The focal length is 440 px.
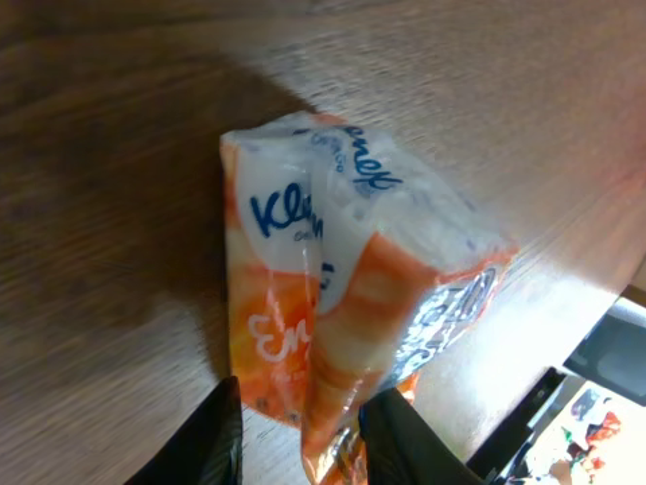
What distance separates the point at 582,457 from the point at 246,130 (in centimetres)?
212.8

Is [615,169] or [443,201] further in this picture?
[615,169]

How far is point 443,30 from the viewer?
11.0cm

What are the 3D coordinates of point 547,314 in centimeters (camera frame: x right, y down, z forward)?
(19.1, 6.1, 37.8)

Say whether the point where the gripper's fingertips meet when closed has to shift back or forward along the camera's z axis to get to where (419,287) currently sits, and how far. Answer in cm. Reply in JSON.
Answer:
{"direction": "back", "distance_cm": 2.9}

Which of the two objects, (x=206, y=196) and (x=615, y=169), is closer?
(x=206, y=196)

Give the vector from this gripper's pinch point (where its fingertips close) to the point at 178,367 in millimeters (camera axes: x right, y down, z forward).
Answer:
(-29, -5, 6)

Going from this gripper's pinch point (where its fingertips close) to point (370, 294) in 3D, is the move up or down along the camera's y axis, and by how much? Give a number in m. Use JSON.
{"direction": "up", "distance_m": 0.026}

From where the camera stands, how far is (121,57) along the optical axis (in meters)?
0.063

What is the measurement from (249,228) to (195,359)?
4.1 centimetres

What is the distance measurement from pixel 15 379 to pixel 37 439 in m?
0.017

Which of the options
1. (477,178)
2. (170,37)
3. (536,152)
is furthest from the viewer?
(536,152)

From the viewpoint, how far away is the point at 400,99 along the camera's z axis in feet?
0.364

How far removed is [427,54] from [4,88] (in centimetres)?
9.1

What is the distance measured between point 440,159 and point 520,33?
1.78 inches

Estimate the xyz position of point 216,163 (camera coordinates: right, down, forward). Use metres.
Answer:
(-0.020, -0.015, 0.083)

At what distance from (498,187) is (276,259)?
0.128 meters

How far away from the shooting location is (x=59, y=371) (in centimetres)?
7.9

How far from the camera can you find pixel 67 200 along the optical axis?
0.219 feet

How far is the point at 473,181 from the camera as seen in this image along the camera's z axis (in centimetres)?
16.0

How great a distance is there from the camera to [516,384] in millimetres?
447

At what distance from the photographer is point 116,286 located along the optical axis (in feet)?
0.261

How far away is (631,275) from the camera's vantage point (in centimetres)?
67.9

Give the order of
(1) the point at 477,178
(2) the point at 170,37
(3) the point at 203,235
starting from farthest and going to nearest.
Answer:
(1) the point at 477,178 → (3) the point at 203,235 → (2) the point at 170,37

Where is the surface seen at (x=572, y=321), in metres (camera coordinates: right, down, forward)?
(0.278, 0.088, 0.495)

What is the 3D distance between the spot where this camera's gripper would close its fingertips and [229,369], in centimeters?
2.8

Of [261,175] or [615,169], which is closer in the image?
[261,175]
